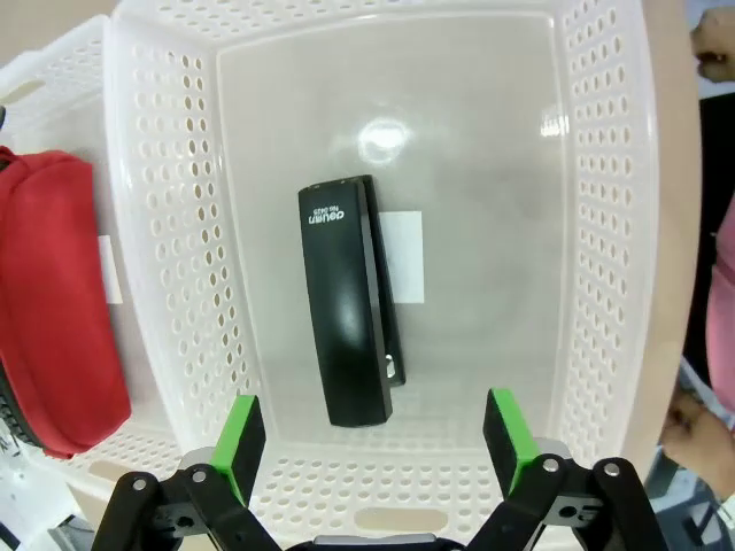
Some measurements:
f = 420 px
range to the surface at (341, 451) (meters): 0.261
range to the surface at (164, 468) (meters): 0.254
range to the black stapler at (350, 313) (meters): 0.178
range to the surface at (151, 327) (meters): 0.172
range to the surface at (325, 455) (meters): 0.260
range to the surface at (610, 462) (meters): 0.088
